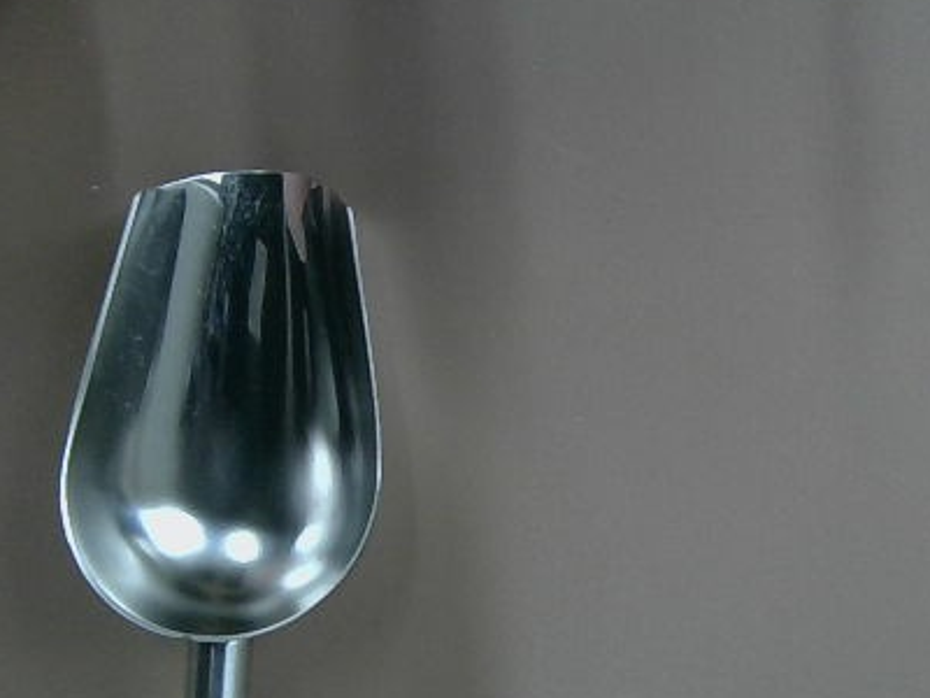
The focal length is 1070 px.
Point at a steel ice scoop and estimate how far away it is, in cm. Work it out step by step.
Position in the image: (224, 454)
Edge pixels: (62, 517), (335, 586)
Size in pixels = √((335 − 62)² + (586 − 517)²) = 282 px
Actual size ≈ 8.5 cm
Distance from the camera = focal length × actual size ÷ size in pixels = 1070 × 8.5 ÷ 282 = 32.3 cm
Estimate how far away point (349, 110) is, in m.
0.350
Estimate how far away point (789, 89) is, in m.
0.343
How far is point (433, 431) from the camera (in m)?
0.359
